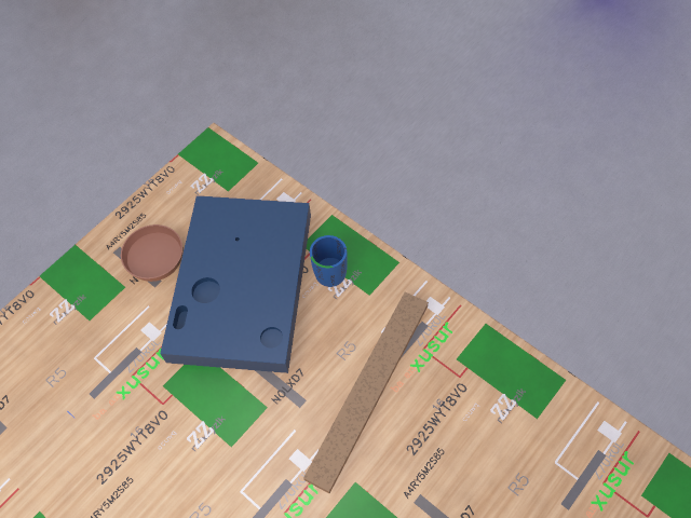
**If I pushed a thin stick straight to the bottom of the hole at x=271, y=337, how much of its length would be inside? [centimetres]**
0.6

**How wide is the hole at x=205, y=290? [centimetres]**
3.5

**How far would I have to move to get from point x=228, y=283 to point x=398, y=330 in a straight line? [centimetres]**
21.3

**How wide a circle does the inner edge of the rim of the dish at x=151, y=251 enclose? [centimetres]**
7.5

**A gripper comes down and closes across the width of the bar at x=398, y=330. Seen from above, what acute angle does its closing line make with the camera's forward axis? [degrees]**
62

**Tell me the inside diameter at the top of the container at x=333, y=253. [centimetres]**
3.9

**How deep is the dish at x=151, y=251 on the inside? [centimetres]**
1.2

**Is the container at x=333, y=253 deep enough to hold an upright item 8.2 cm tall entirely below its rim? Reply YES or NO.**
NO

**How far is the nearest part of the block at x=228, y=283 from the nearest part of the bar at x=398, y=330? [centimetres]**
7.8

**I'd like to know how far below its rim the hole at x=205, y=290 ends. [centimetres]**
1.0

